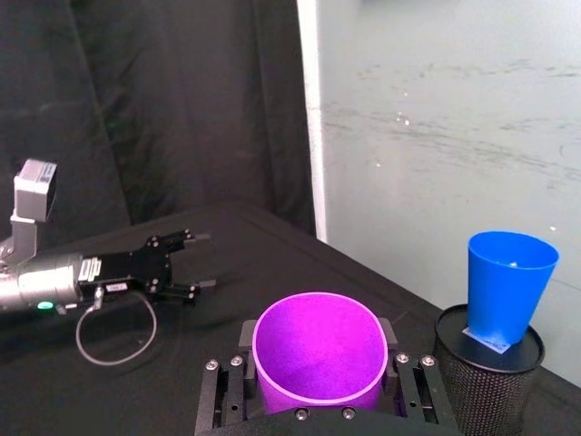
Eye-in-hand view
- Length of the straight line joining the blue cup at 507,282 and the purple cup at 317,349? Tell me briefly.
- They're about 17.8 centimeters apart.
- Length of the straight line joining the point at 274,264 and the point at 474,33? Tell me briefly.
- They're about 52.2 centimeters apart.
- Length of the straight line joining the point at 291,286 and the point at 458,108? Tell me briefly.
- They're about 45.2 centimeters apart.
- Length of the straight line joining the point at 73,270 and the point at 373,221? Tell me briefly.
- They're about 73.9 centimeters apart.
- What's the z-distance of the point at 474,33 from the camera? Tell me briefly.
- I'd say 60.0 centimeters.
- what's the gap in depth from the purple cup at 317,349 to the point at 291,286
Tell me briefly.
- Around 39.6 centimeters, I think.
